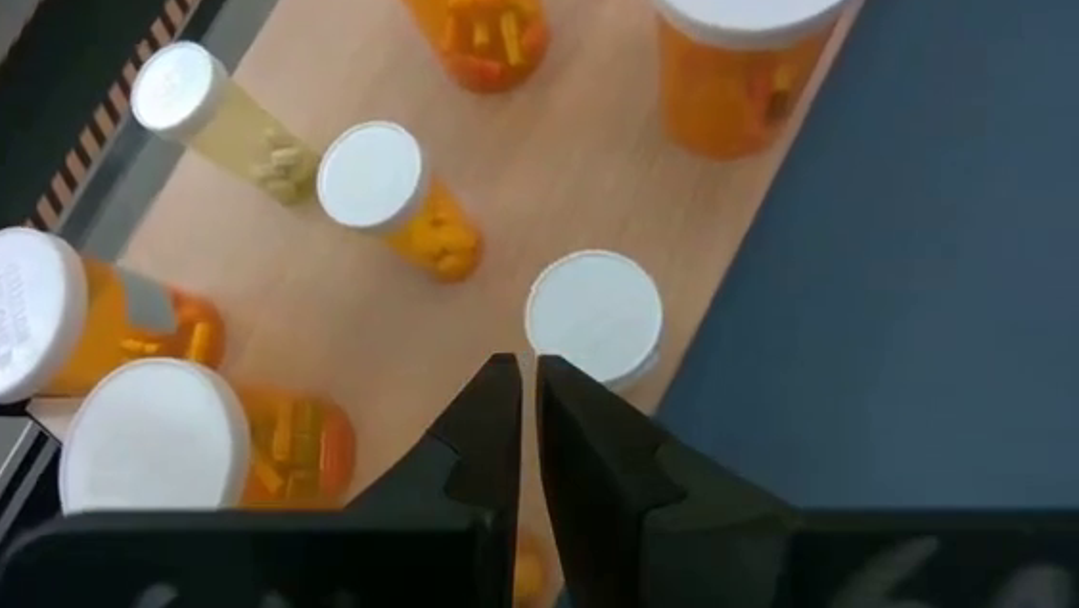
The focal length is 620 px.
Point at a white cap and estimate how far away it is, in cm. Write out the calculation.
Pixel: (593, 313)
Opposite edges: (532, 282), (661, 343)
Apparent span = sqrt((661 - 532)**2 + (343 - 282)**2) = 143 px
Real span ~ 2.8 cm
Distance = focal length * real span / apparent span = 620 * 2.8 / 143 = 12.1 cm
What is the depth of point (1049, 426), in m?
0.179
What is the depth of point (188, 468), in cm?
13.1
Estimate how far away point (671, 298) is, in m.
0.176
